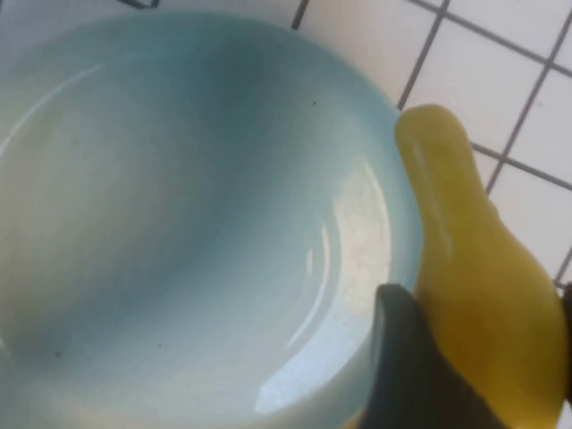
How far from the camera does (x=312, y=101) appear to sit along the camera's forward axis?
197 millimetres

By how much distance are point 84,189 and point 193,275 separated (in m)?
0.051

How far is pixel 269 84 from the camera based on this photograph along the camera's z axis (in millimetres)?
194

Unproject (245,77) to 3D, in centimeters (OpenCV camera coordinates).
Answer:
(-1.4, -5.3, 19.3)

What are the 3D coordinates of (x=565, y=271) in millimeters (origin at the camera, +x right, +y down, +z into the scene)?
(118, 19, 230)

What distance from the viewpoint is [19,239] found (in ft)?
0.654

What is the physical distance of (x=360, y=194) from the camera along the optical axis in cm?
20.8

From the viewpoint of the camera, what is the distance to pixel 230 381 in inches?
8.81

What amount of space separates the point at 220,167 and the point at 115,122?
0.130 ft

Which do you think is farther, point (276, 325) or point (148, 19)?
point (276, 325)

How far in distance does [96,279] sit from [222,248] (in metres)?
0.049

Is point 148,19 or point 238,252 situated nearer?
point 148,19

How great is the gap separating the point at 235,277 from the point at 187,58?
83mm

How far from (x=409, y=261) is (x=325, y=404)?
0.228ft

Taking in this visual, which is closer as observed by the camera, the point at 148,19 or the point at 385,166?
the point at 148,19

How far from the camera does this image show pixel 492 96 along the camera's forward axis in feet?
0.683

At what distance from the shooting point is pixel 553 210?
222 mm

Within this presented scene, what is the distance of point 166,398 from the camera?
0.732 ft

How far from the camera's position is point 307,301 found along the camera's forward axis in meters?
0.218

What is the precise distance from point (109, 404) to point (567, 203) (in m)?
0.202

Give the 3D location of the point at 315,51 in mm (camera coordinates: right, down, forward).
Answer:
(11, -61, 189)
